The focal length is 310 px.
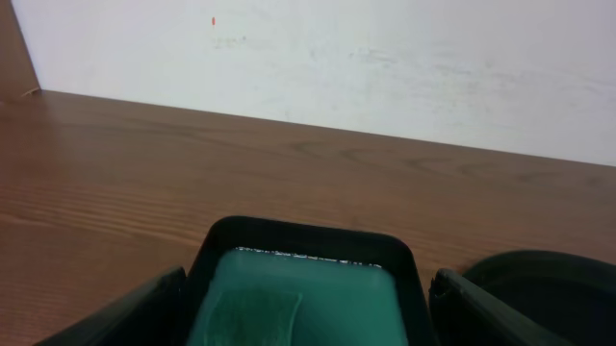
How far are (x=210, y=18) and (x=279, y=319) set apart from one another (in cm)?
48.6

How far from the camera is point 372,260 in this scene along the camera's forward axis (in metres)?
0.32

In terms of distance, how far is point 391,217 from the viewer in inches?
15.67

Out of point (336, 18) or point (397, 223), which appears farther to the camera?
point (336, 18)

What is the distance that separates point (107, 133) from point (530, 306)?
609 mm

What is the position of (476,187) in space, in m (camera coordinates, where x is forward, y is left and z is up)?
(0.487, -0.260, -0.022)

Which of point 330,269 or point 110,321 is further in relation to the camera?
point 330,269

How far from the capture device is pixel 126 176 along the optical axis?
41.4 cm

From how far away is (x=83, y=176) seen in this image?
15.95 inches

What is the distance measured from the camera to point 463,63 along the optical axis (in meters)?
0.54

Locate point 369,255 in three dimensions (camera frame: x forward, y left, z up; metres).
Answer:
(0.317, -0.059, -0.083)

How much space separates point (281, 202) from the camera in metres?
0.40

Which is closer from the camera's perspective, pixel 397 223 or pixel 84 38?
pixel 397 223

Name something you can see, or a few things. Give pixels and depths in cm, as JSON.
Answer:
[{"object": "sponge", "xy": [248, 315], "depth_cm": 24.6}]

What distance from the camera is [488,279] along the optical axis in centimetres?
31.8

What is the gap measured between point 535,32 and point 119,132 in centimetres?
69.8

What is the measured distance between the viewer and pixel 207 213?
0.37 metres

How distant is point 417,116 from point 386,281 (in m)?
0.37
